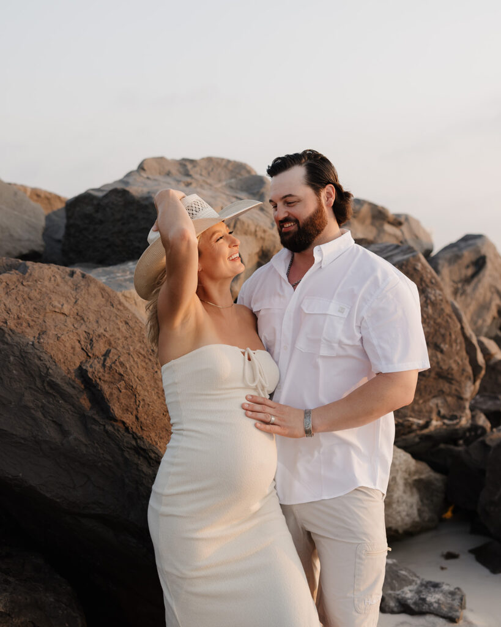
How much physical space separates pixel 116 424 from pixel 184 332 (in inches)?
38.3

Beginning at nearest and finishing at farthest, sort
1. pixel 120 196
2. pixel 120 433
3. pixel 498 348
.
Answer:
pixel 120 433 → pixel 120 196 → pixel 498 348

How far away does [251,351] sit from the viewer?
2834 millimetres

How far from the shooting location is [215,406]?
2637 mm

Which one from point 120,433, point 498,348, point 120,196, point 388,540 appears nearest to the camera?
point 120,433

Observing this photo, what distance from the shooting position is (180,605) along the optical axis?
8.46 feet

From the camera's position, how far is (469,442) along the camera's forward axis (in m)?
6.51

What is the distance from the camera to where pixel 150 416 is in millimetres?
3537

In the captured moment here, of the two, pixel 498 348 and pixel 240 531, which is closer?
pixel 240 531

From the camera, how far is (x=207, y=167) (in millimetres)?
8320

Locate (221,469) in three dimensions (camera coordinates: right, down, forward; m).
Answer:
(-0.12, 0.64, 2.56)

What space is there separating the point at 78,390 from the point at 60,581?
1113 mm

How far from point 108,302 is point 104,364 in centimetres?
47

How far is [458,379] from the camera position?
574 centimetres

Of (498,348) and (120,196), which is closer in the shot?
(120,196)

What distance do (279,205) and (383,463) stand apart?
4.57 ft

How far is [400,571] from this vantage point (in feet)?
14.8

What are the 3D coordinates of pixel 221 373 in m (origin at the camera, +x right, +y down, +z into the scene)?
(-0.12, 0.25, 2.64)

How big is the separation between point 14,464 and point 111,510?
56cm

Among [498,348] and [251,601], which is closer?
[251,601]

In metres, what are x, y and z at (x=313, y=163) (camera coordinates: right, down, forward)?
(0.33, -0.78, 3.24)

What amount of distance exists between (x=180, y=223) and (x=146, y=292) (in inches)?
26.8

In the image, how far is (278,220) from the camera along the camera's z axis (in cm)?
326
